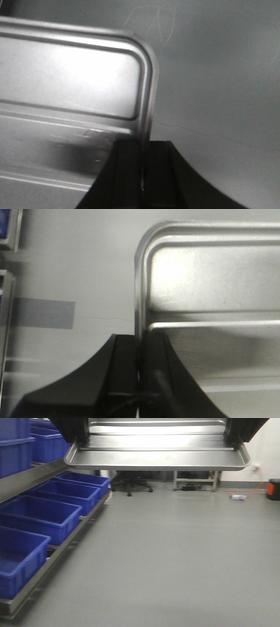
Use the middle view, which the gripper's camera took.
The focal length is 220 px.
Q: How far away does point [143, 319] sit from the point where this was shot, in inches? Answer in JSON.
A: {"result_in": 4.8}
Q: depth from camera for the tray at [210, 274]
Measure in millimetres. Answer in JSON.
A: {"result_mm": 139}
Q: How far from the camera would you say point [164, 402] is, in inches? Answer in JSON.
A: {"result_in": 2.5}
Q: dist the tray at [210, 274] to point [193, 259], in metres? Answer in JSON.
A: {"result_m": 0.015}
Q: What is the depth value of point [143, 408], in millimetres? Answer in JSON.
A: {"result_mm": 79}
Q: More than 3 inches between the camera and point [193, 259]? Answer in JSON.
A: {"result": true}
